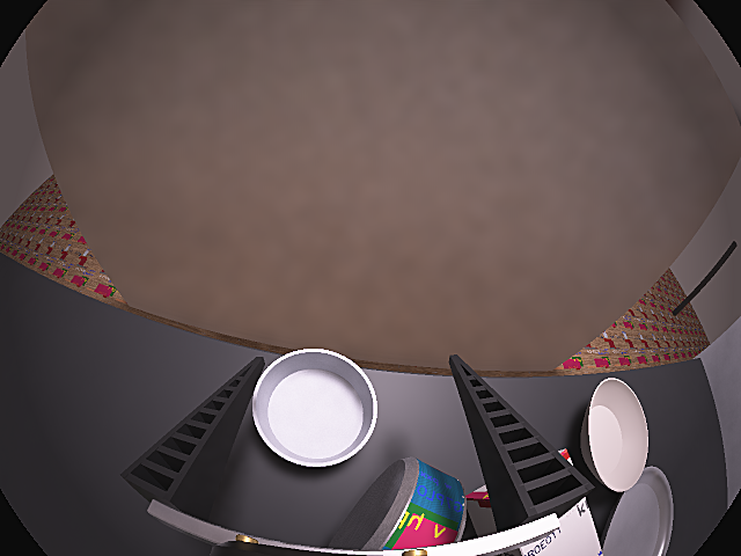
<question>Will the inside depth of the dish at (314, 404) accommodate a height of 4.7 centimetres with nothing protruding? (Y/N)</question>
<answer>N.</answer>
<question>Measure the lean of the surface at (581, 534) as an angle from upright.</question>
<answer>About 90°.</answer>
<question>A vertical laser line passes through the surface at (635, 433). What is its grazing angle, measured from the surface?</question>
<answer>About 38°.</answer>
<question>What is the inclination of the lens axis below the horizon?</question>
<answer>About 48°.</answer>
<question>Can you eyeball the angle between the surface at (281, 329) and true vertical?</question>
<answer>About 0°.</answer>
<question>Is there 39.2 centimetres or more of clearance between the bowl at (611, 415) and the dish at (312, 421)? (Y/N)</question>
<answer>N.</answer>
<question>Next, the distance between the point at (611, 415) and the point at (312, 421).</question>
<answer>About 30.5 centimetres.</answer>
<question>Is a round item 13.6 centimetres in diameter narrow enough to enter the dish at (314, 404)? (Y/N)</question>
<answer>N.</answer>
